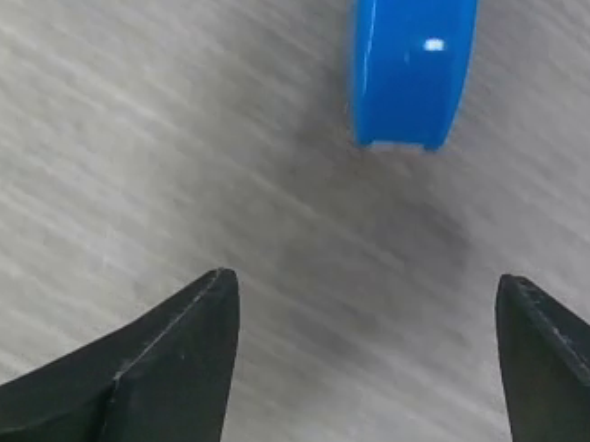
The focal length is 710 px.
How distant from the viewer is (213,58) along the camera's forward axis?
163mm

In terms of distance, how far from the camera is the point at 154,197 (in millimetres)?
170

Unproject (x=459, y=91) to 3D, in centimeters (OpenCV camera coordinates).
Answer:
(3.0, -2.3, 12.5)

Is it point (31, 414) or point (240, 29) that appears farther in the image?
point (240, 29)

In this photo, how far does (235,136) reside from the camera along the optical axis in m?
0.167

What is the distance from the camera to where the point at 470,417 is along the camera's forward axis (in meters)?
0.182

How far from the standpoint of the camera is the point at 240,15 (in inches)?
6.33

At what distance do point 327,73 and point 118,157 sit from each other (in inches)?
2.04

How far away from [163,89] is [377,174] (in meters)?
0.053

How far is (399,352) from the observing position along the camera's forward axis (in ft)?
0.585

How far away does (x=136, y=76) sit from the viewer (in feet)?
0.537

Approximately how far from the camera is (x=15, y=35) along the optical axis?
6.37 inches

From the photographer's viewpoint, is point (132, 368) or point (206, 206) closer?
point (132, 368)

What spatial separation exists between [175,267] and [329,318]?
0.128 ft

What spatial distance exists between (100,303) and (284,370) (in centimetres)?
4.7

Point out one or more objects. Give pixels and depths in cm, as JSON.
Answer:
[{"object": "blue block", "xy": [419, 20], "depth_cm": 12.0}]

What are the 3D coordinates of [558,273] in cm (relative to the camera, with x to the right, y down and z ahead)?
(6.7, 1.3, 17.4)

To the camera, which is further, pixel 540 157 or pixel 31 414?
pixel 540 157
